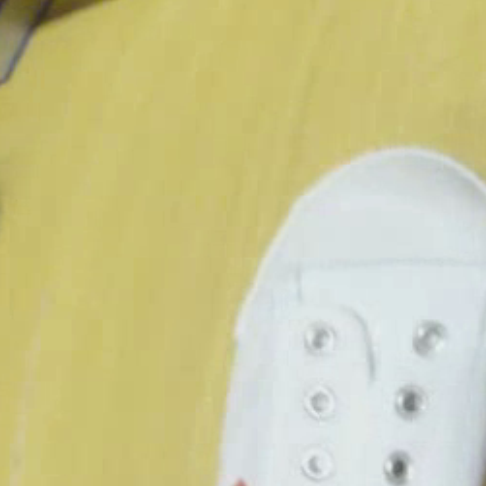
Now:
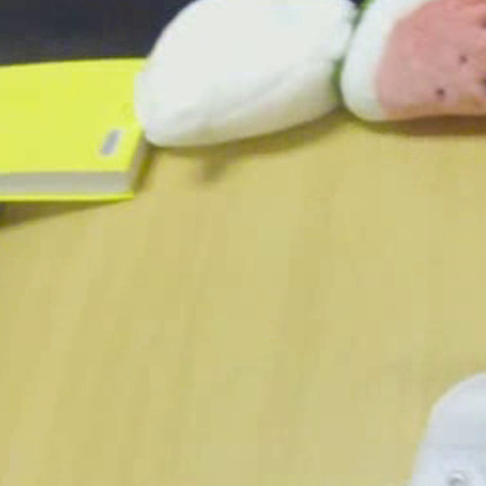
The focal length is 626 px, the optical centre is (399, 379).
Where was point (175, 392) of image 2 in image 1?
[284, 207]
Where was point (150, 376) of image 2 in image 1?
[244, 185]
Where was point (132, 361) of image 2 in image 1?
[217, 164]
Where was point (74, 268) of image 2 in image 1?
[137, 53]
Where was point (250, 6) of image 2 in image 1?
out of view
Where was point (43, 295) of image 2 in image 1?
[94, 91]
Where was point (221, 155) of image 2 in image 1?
out of view
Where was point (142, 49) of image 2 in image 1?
out of view
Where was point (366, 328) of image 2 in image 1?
out of view
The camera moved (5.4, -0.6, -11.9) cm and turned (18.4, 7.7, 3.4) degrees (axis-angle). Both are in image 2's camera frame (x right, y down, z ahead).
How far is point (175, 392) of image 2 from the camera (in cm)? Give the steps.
In image 1: (284, 207)
Lens distortion: too large to triangulate
Depth by eye ≈ 34.9 cm
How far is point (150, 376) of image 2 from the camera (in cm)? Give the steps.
In image 1: (244, 185)
Lens distortion: too large to triangulate
Depth by eye ≈ 35.9 cm
